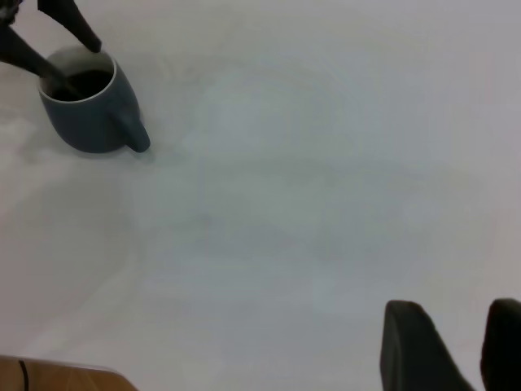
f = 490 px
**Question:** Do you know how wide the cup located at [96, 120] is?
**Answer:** About 9.3 centimeters

